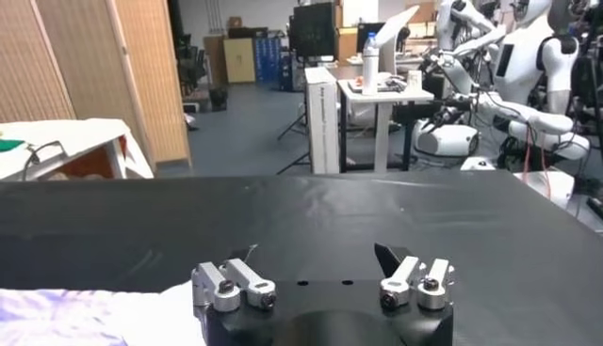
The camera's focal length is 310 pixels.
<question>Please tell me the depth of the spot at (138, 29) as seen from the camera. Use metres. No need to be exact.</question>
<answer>2.17 m</answer>
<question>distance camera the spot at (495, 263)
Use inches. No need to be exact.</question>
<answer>15 in</answer>
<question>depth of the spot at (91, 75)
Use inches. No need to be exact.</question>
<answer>80 in</answer>
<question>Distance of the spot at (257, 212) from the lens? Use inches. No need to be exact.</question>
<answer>20 in</answer>
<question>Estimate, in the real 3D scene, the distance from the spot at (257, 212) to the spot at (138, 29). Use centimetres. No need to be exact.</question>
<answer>228 cm</answer>
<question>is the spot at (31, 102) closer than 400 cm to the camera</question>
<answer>Yes</answer>
